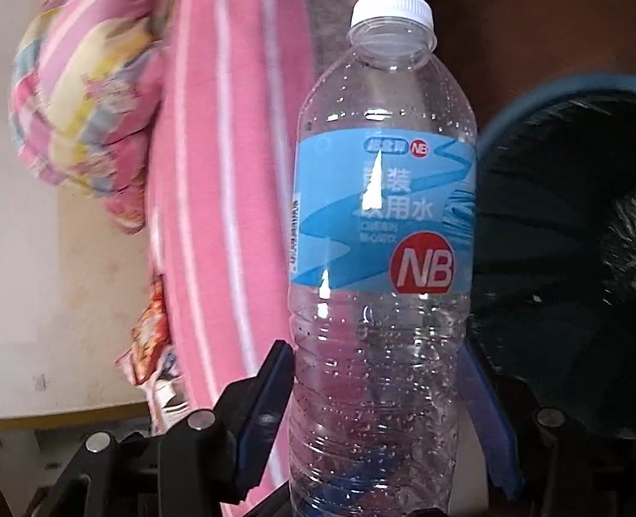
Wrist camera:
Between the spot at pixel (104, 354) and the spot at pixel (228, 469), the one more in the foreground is the spot at pixel (228, 469).
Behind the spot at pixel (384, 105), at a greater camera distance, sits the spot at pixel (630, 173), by 21.2 cm.
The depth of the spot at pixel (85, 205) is 182.4 cm.
